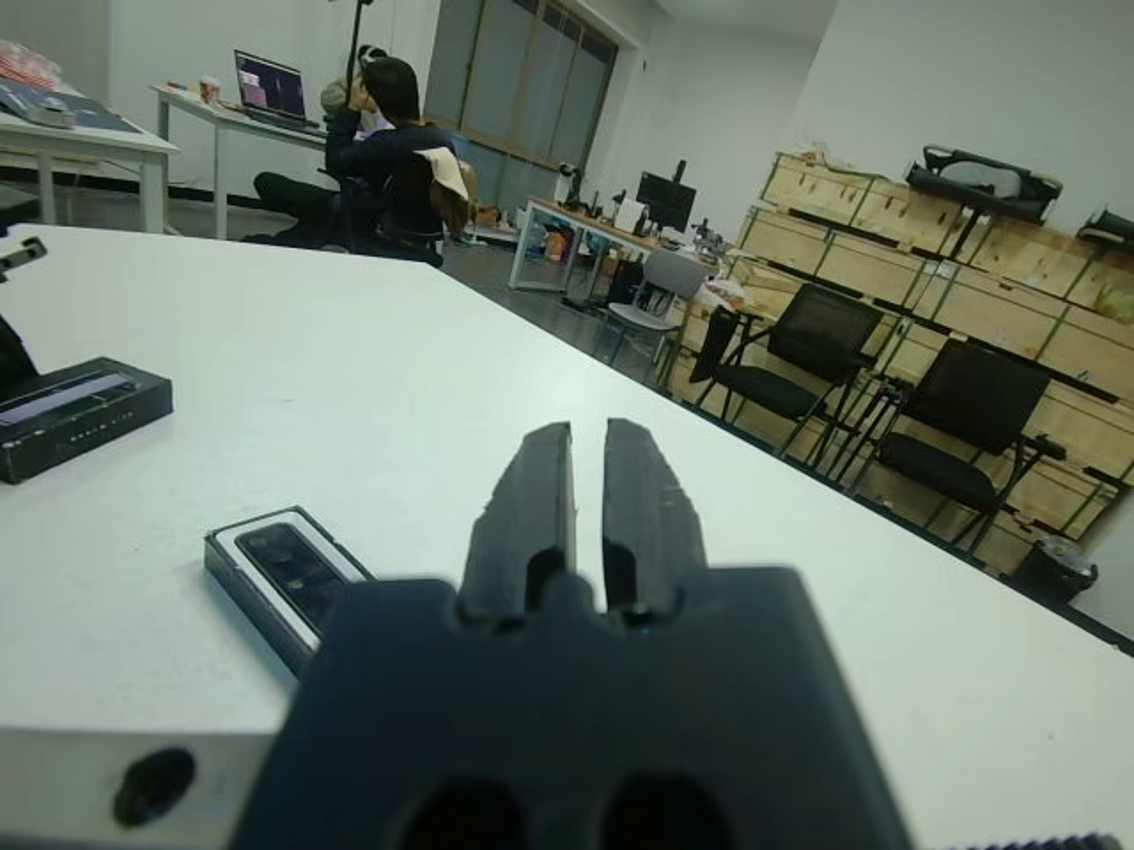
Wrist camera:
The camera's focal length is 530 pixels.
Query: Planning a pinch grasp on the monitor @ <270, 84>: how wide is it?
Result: about 0.30 meters
